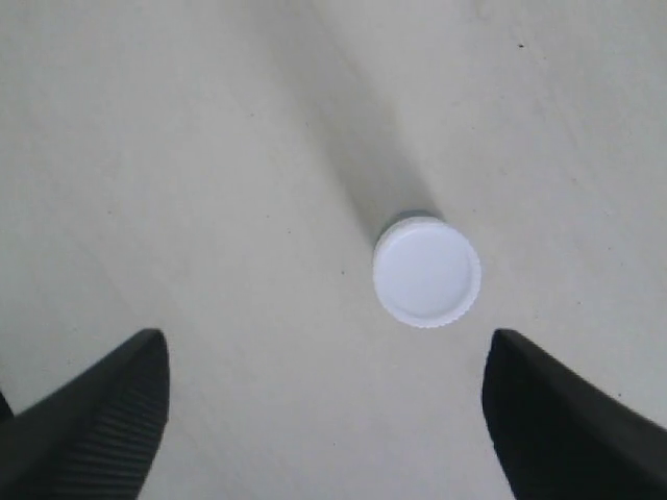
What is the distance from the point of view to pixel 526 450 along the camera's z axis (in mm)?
100

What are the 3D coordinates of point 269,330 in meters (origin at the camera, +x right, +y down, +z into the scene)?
(-0.031, 0.051, 0.256)

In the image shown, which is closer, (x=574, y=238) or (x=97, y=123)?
(x=574, y=238)

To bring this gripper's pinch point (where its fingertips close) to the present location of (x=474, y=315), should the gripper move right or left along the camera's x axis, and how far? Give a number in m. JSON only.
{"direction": "right", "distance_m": 0.068}

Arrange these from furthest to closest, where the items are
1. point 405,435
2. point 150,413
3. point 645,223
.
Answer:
point 405,435
point 645,223
point 150,413

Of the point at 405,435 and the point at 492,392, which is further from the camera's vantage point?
the point at 405,435

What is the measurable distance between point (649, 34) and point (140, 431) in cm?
25.0

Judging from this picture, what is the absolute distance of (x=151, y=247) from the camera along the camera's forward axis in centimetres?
26.1

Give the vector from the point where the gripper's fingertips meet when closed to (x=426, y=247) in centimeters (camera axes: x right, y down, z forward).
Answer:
(3.3, -2.5, 5.7)

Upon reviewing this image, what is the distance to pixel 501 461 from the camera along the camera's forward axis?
0.112 m

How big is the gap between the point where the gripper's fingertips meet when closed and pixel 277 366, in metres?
0.144

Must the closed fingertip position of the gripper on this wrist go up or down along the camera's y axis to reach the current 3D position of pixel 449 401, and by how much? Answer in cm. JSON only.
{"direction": "down", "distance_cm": 5.1}

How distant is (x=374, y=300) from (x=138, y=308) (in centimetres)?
12.1

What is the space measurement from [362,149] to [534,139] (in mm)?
78

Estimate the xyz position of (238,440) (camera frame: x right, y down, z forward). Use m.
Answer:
(-0.047, 0.107, 0.262)

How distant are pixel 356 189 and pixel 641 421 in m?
0.176

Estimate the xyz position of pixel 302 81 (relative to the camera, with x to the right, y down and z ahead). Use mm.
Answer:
(-14, -70, 247)

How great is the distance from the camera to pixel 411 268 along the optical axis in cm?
17.7

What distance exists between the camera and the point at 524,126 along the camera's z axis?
23.5cm

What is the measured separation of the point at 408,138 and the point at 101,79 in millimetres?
155

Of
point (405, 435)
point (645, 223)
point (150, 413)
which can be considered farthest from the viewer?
point (405, 435)

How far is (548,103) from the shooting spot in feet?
0.767

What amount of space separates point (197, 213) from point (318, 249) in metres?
0.063

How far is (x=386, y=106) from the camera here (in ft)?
0.797

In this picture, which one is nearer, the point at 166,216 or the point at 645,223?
the point at 645,223

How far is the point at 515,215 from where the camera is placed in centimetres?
23.7

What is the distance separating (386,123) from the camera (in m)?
0.243
